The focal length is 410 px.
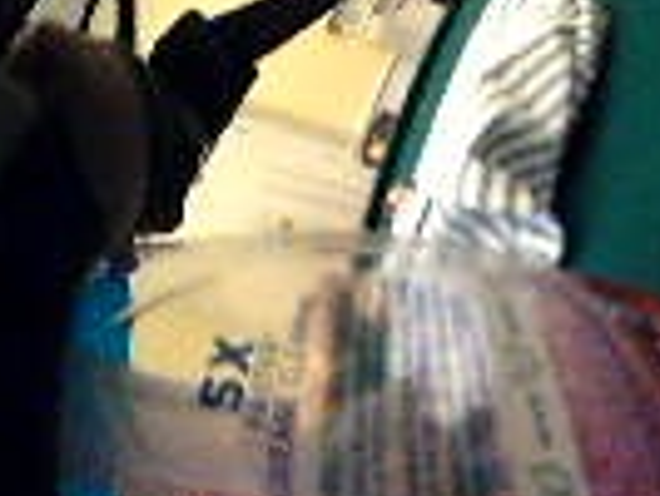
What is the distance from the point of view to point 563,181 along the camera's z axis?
0.652ft

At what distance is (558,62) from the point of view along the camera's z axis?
166 mm

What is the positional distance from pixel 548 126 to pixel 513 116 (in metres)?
0.02

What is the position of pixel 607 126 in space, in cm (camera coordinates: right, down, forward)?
(13.3, -6.5, 16.5)

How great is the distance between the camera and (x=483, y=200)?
0.17 m

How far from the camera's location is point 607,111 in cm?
16.8

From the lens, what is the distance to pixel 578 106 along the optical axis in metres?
0.17

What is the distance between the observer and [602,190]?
0.16m

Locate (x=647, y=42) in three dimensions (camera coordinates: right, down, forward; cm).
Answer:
(14.5, -11.3, 14.5)

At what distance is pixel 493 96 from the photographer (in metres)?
0.17

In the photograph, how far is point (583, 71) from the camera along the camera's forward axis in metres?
0.17

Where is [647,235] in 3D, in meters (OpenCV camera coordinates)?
(0.118, -0.006, 0.121)

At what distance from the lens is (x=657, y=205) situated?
118 millimetres
